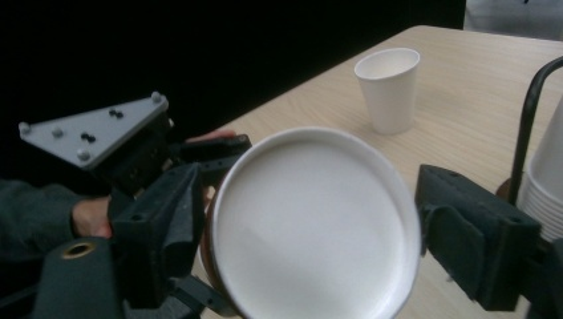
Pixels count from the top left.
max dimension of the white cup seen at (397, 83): 4.3 inches
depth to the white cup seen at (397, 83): 12.9 inches
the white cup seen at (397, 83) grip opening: 2.4 inches
